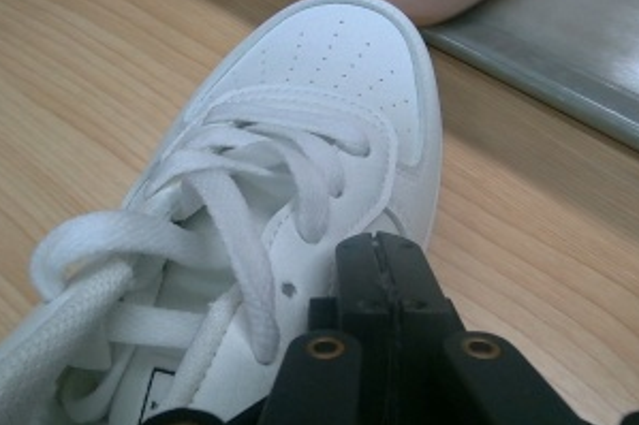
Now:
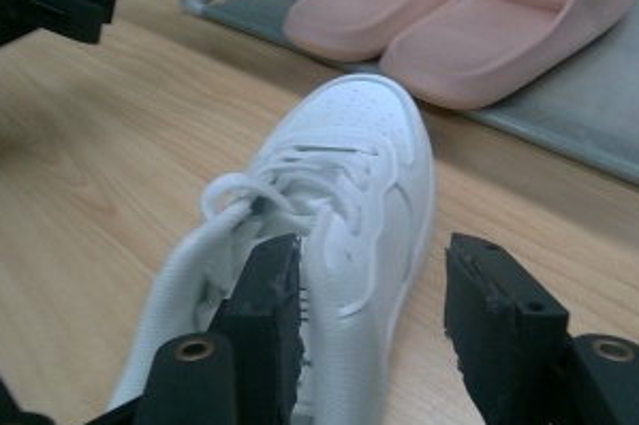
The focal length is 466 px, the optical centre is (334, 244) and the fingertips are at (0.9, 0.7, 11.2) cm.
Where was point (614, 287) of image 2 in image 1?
[584, 275]
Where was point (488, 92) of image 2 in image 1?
[443, 5]
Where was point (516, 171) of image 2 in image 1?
[473, 116]
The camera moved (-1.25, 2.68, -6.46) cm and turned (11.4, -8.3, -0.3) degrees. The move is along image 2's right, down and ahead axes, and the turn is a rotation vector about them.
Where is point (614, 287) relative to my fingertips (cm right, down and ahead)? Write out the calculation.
Match in image 1: (584, 275)
Lens distortion: small
With the camera's turn undone = (584, 275) rotated by (-11.4, 8.3, 0.3) degrees = (690, 380)
Shift in y = 380 - 287 = 93 px
Pixels from centre = 380 - 244 = 136 px
Depth = (focal length * move down - pixels from centre * move ahead) / shift = (466 * 2.68 - 136 * (-6.46)) / 93 = (1248.88 - (-878.56)) / 93 = 2127.44 / 93 = 22.9 cm
Right of the camera = (x - centre x) * depth / focal length = (614 - 334) * 22.9 / 466 = 13.8 cm
Down from the camera = (y - centre y) * depth / focal length = (287 - 244) * 22.9 / 466 = 2.1 cm
From the fingertips = (right, down, depth) - fingertips = (13.8, 2.1, 22.9) - (0.9, 0.7, 11.2) = (12.9, 1.4, 11.7) cm
If I closed now, would that point be between the fingertips? no
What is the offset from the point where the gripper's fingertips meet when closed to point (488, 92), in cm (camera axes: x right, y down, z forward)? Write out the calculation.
Match in image 1: (443, 5)
Lens distortion: small
With the camera's turn undone = (443, 5) rotated by (-11.4, 8.3, 0.3) degrees = (507, 106)
Shift in x = 507 - 488 = 19 px
Pixels from centre = 507 - 334 = 173 px
Depth = (focal length * move right - pixels from centre * move ahead) / shift = (466 * (-1.25) - 173 * (-6.46)) / 19 = (-582.5 - (-1117.58)) / 19 = 535.08 / 19 = 28.2 cm
Right of the camera = (x - centre x) * depth / focal length = (488 - 334) * 28.2 / 466 = 9.3 cm
Down from the camera = (y - centre y) * depth / focal length = (92 - 244) * 28.2 / 466 = -9.2 cm
From the fingertips = (right, down, depth) - fingertips = (9.3, -9.2, 28.2) - (0.9, 0.7, 11.2) = (8.4, -9.9, 17.0) cm
If I closed now, would that point be between the fingertips? no
